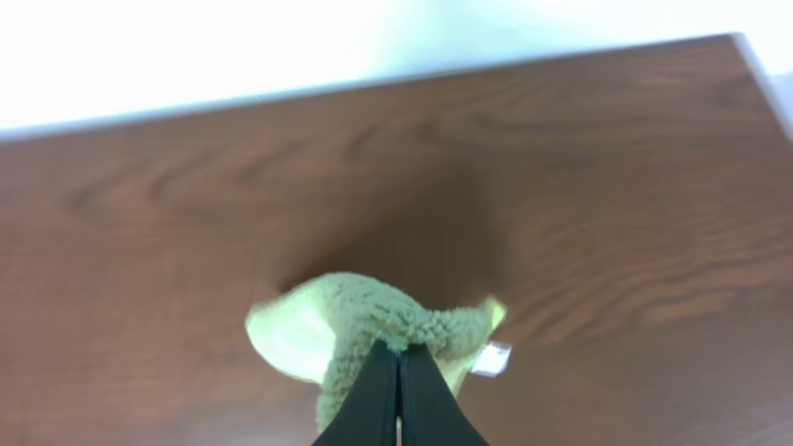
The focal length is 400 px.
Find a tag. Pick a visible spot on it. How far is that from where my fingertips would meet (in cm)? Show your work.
Where the fingertips would meet: at (392, 368), depth ≈ 9.5 cm
Tag: at (491, 361), depth ≈ 42.1 cm
Forward = object depth − fingertip depth = 42.1 − 9.5 = 32.6 cm
Right of the fingertips ≈ 10.3 cm
Down from the fingertips ≈ 11.2 cm
Straight-line distance = √(forward² + right² + down²) = √(32.6² + 10.3² + 11.2²) = 36.0 cm
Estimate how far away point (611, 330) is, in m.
0.431
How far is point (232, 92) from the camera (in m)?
0.509
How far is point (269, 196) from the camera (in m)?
0.472
